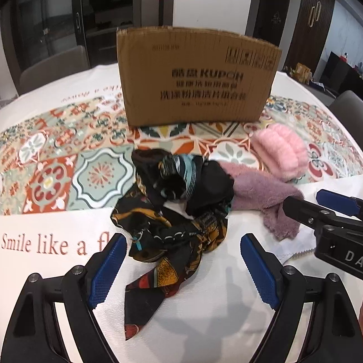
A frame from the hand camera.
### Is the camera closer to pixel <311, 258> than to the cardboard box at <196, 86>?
yep

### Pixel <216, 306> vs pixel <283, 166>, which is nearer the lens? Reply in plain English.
Should be pixel <216, 306>.

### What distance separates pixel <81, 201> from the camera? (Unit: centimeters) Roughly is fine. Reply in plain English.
19 centimeters or so.

